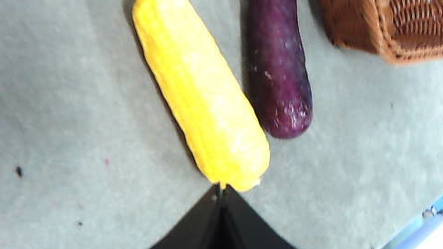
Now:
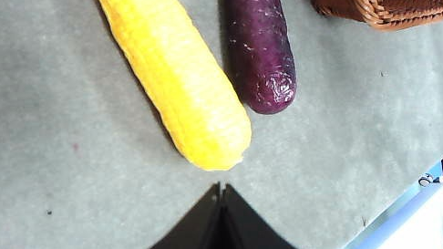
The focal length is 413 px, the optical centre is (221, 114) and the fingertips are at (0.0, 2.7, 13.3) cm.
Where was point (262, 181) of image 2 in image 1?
[275, 203]
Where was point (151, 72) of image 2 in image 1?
[180, 95]
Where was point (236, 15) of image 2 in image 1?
[258, 44]
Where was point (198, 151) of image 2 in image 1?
[219, 172]
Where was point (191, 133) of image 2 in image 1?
[214, 154]
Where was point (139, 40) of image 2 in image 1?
[171, 66]
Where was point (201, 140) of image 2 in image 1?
[224, 162]
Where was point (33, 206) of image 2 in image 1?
[66, 217]
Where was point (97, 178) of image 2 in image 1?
[124, 193]
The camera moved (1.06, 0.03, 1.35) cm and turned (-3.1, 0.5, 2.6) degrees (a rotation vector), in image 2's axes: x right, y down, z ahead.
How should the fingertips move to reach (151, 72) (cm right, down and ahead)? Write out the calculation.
Match in image 1: (180, 95)
Lens distortion: small
Without the rotation = (180, 95) rotated by (3.1, -0.5, -2.6) degrees = (175, 74)
Parallax in x = 175 − 151 = 24 px
Pixels from centre = 175 − 221 = -46 px
Depth = (focal length × move right − pixels from centre × move ahead) ÷ parallax = (413 × 1.06 − (-46) × 1.35) ÷ 24 = (437.78 − (-62.1)) ÷ 24 = 499.88 ÷ 24 = 20.8 cm
Right of the camera = (x − centre x) × depth ÷ focal length = (151 − 221) × 20.8 ÷ 413 = -3.5 cm
Down from the camera = (y − centre y) × depth ÷ focal length = (72 − 114) × 20.8 ÷ 413 = -2.1 cm
From the fingertips = (right, down, depth) − fingertips = (-3.5, -2.1, 20.8) − (0.0, 2.7, 13.3) = (-3.5, -4.8, 7.5) cm
If I closed now, would that point be between the fingertips? no
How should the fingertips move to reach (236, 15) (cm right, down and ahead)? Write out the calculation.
Match in image 1: (258, 44)
Lens distortion: small
Without the rotation = (258, 44) rotated by (3.1, -0.5, -2.6) degrees = (251, 19)
Parallax in x = 251 − 236 = 15 px
Pixels from centre = 251 − 221 = 30 px
Depth = (focal length × move right − pixels from centre × move ahead) ÷ parallax = (413 × 1.06 − 30 × 1.35) ÷ 15 = (437.78 − 40.5) ÷ 15 = 397.28 ÷ 15 = 26.5 cm
Right of the camera = (x − centre x) × depth ÷ focal length = (236 − 221) × 26.5 ÷ 413 = 1.0 cm
Down from the camera = (y − centre y) × depth ÷ focal length = (15 − 114) × 26.5 ÷ 413 = -6.4 cm
From the fingertips = (right, down, depth) − fingertips = (1.0, -6.4, 26.5) − (0.0, 2.7, 13.3) = (1.0, -9.1, 13.2) cm
If I closed now, would that point be between the fingertips? no
